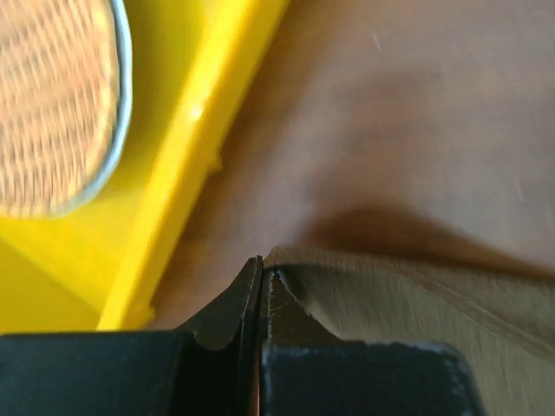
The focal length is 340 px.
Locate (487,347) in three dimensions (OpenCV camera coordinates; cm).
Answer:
(10.6, 7.1, 17.4)

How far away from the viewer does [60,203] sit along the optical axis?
181mm

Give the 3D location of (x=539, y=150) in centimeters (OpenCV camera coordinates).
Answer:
(11.4, -2.7, 14.8)

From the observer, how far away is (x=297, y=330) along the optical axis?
0.075m

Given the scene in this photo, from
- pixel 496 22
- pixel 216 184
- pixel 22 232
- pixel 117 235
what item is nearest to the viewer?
pixel 496 22

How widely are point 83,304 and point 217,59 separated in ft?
0.763

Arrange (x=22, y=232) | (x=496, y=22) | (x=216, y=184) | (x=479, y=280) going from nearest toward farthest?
(x=496, y=22) < (x=479, y=280) < (x=216, y=184) < (x=22, y=232)

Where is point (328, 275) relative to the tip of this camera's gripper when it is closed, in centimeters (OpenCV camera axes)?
(3.3, 1.1, 3.9)

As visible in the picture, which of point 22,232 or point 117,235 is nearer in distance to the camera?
point 117,235

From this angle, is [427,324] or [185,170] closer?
[185,170]

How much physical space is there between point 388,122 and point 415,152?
0.019m

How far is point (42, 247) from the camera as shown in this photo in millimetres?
259

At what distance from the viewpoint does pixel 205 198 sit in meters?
0.209

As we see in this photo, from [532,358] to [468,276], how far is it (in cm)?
5.2

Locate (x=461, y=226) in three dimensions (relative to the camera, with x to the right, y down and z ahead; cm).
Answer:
(8.9, 0.8, 16.7)

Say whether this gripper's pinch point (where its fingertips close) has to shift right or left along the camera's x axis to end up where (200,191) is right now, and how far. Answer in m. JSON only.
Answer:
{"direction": "left", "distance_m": 0.043}

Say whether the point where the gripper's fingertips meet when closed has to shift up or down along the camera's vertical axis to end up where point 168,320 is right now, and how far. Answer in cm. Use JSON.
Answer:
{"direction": "down", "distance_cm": 5.7}

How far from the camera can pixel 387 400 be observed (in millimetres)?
30

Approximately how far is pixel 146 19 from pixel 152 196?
106mm

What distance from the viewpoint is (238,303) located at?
0.093 meters

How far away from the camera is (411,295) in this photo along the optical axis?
177 mm

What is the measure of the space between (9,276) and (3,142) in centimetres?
11.7

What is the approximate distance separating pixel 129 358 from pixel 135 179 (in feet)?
0.665

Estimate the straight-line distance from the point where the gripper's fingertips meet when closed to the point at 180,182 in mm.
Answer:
52

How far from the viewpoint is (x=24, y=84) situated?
17.3 cm

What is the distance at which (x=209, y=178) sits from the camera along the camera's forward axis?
0.204 m
